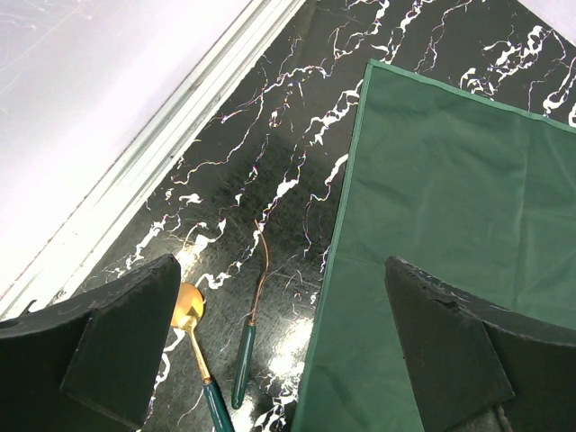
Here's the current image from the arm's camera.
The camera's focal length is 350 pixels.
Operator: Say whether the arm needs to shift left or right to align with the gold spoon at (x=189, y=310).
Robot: Should be left.
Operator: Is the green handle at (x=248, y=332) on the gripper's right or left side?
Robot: For the green handle at (x=248, y=332), it's left.
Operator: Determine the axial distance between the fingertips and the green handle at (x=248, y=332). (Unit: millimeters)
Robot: 63 mm forward.
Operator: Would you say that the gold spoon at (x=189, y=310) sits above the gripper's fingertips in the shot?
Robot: No.
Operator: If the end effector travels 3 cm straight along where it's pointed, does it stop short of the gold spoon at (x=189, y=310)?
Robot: Yes
